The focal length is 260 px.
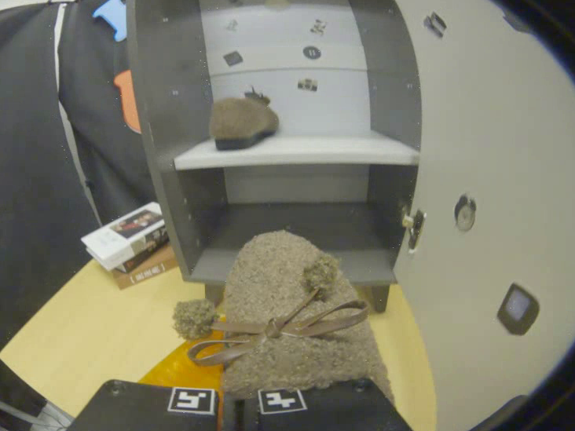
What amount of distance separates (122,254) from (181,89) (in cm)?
43.4

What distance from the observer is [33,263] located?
0.611 m

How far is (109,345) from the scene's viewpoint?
34.1cm

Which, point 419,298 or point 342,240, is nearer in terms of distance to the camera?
point 419,298

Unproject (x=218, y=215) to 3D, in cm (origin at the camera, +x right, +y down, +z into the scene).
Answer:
(-14.4, -0.1, 52.8)

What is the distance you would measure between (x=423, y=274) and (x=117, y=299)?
60.4 cm

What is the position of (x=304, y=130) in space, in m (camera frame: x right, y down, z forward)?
(0.043, -0.211, 0.536)

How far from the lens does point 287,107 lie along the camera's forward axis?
51.4 cm

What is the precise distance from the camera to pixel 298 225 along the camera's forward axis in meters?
0.504

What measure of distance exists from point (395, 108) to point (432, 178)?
0.600 ft

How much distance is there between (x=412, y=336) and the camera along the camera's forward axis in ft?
1.224

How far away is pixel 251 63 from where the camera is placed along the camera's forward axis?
18.13 inches

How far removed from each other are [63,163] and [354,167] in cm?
104.2

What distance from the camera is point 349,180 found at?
56.9 centimetres

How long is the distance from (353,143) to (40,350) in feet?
2.509

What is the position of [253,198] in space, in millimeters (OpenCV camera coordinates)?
(-80, -47, 603)

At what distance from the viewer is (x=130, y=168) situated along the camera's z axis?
2.527 feet

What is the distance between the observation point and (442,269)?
24.4 centimetres

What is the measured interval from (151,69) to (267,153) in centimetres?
21.1

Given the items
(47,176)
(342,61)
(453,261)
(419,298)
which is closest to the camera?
(453,261)

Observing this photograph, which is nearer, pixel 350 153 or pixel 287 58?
pixel 350 153

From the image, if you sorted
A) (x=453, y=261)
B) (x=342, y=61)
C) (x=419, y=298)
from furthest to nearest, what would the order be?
1. (x=342, y=61)
2. (x=419, y=298)
3. (x=453, y=261)

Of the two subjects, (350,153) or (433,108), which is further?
(350,153)
